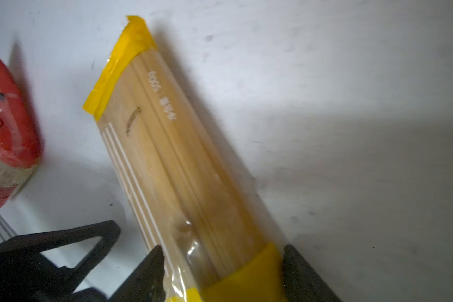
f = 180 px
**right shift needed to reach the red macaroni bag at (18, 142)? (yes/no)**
no

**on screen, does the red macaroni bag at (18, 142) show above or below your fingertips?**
above

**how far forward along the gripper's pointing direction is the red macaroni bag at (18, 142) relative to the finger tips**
5.7 in

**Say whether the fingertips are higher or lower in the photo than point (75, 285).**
higher

